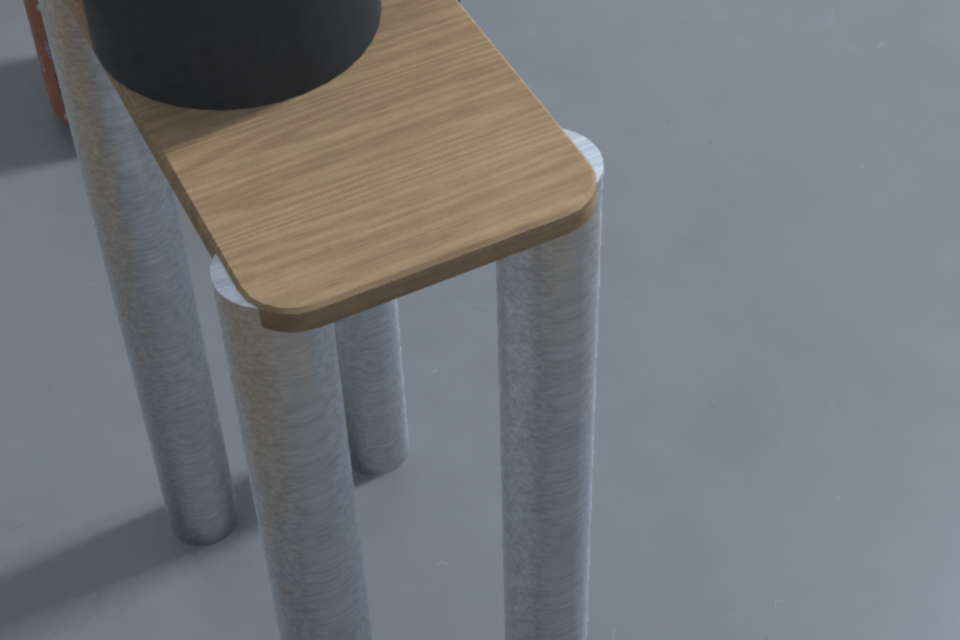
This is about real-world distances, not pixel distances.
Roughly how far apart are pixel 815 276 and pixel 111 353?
0.980 feet

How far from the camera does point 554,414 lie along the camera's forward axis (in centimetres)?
48.1

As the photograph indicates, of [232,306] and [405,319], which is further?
[405,319]

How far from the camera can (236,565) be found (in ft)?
2.228

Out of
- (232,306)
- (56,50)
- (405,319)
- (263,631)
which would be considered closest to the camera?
(232,306)

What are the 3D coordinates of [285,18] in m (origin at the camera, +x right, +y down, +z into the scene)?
(-0.046, -0.072, 0.432)

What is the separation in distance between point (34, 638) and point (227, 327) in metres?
0.290

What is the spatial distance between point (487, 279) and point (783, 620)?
0.670 ft

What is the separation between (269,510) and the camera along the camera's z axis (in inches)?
18.19

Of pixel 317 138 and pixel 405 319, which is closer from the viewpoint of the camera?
pixel 317 138

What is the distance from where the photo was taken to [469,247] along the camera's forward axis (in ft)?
1.357

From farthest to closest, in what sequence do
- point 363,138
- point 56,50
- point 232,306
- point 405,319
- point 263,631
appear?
point 405,319 > point 263,631 > point 56,50 > point 363,138 > point 232,306

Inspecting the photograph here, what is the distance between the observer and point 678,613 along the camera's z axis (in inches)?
25.99

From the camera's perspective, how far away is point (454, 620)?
0.660 meters

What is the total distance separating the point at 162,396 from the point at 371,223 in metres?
0.224

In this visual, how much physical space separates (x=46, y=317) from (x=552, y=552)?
323mm

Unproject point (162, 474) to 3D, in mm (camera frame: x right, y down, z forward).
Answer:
(-115, 56, 659)

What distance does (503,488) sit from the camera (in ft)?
1.705

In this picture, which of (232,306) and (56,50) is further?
(56,50)

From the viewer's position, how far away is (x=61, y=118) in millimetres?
844

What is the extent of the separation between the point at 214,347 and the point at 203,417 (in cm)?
12.0

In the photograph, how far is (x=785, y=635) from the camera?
0.653 meters

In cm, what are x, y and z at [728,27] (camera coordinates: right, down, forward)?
(12.2, -14.3, 88.9)
